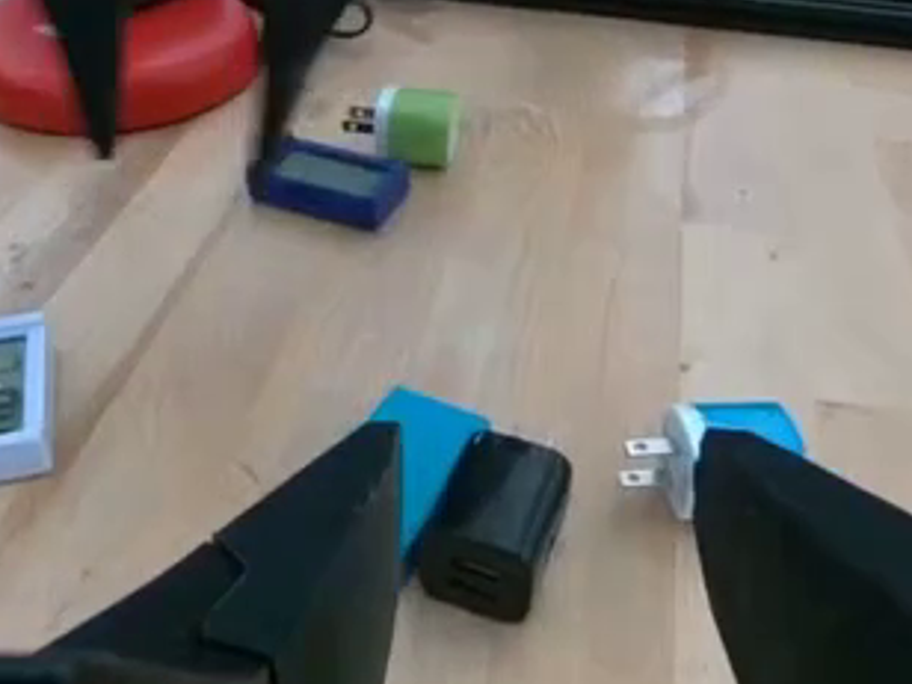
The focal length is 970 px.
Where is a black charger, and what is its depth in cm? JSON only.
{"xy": [495, 522], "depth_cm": 25.1}
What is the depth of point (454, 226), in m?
0.404
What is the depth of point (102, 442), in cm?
30.6
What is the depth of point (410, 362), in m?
0.340
